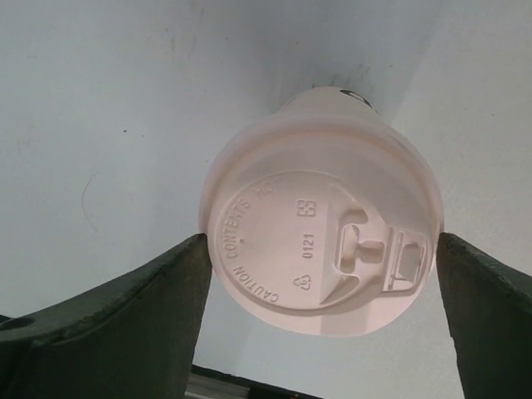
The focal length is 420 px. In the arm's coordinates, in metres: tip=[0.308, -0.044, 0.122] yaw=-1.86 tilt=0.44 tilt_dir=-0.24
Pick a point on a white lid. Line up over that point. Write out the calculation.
White lid: pixel (322, 213)
Going straight down, the gripper lands at: (324, 243)
Gap right in the picture ≈ 0.000 m
Gap up in the picture ≈ 0.016 m
Picture right, in the arm's axes = (cos(yaw), sin(yaw)) = (cos(-1.86), sin(-1.86)) = (-0.285, -0.958)
Picture up, in the arm's axes = (-sin(yaw), cos(yaw)) = (0.958, -0.285)
Move = gap right · picture right + gap up · picture up = 0.000 · (-0.285, -0.958) + 0.016 · (0.958, -0.285) = (0.015, -0.005) m
Goal = tip + move = (0.308, -0.044) + (0.015, -0.005) = (0.323, -0.049) m
Length of the move = √(0.015² + (-0.005)²) = 0.016 m
Lined up already (within 0.02 m)? 0.016 < 0.02, so yes
